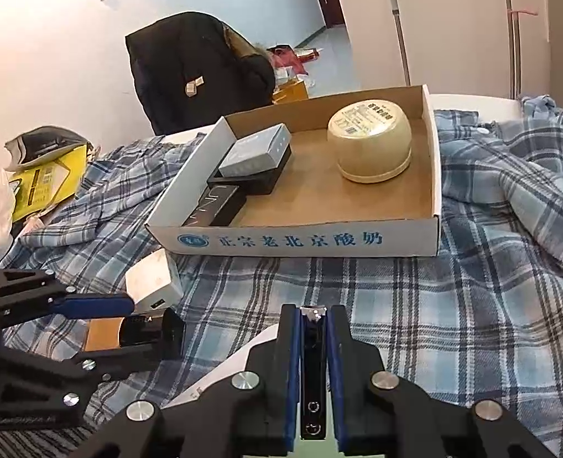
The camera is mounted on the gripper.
depth at the yellow bag at (42, 179) (inches): 22.5
lens-to-cardboard box at (308, 240) distance (inches): 9.2
line length the cream tub at (369, 145) to the cardboard box at (308, 240) (inches): 3.6
the small black-and-silver nail clipper at (312, 378) ↔ the chair at (197, 73) distance (inches): 59.5
lens-to-chair at (197, 73) distance (inches): 53.8
